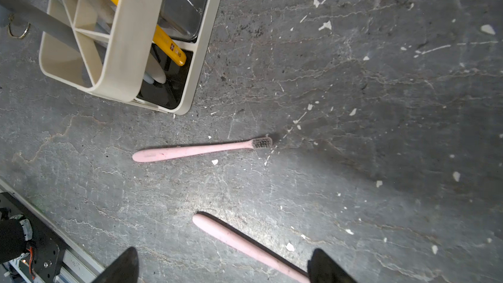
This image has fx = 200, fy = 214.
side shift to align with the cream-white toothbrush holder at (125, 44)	73 mm left
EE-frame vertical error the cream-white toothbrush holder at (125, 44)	83 mm up
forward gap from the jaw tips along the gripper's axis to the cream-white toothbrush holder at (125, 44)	91 mm
